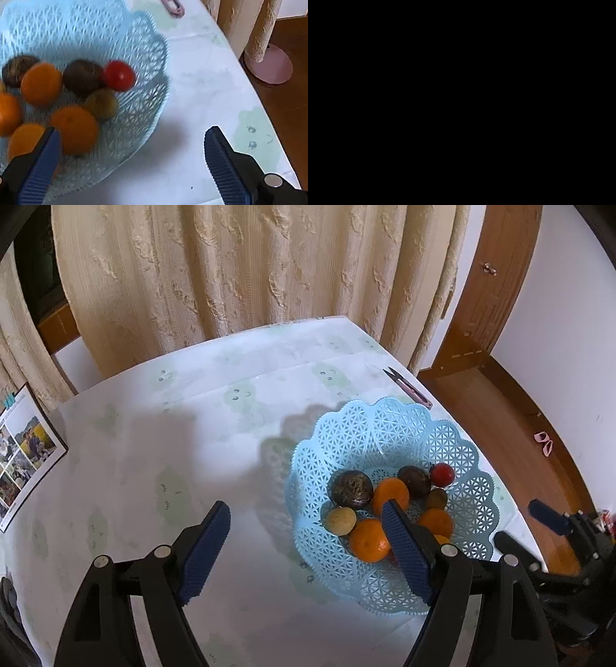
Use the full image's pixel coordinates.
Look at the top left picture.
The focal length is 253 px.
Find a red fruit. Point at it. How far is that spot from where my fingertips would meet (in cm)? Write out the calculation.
Where the fingertips would meet: pixel (132, 136), depth: about 12.9 cm
Red fruit: pixel (118, 74), depth: about 20.6 cm
Ahead = object depth - fingertip depth = 20.6 - 12.9 = 7.7 cm
Right of the fingertips: about -1.1 cm
Down from the fingertips: about -3.0 cm
Straight-line distance = sqrt(ahead^2 + right^2 + down^2) = sqrt(7.7^2 + (-1.1)^2 + (-3.0)^2) = 8.3 cm
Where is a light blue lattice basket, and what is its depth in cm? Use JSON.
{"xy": [68, 19], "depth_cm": 26.4}
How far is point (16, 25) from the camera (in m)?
0.256
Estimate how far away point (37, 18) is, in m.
0.261
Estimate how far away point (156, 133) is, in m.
0.204
